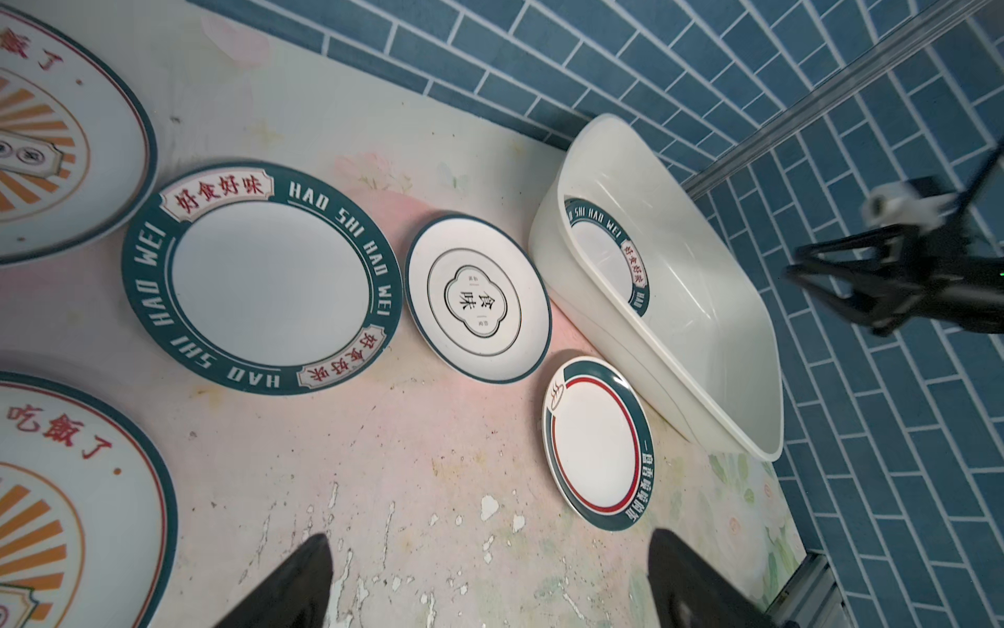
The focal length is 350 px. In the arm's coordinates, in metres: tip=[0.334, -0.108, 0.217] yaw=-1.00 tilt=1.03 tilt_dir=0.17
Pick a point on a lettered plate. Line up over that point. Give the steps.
Lettered plate: pixel (261, 282)
Spot straight below the gripper: (334, 522)
Gap right in the image: about -0.083 m
Gap up in the image: about 0.154 m
Image right, in the arm's axes = (cos(yaw), sin(yaw)) = (cos(-1.00), sin(-1.00)) = (0.540, -0.841)
Image up, in the arm's axes = (-sin(yaw), cos(yaw)) = (0.841, 0.540)
Move = gap right * image right + gap up * image up = -0.083 * (0.540, -0.841) + 0.154 * (0.841, 0.540) = (0.085, 0.153) m
New position = tip + move = (0.334, -0.108) + (0.085, 0.153) = (0.419, 0.045) m
Length of the move = sqrt(0.085^2 + 0.153^2) = 0.175 m
Lined up to begin with (within 0.02 m)? 0.175 >= 0.02, so no
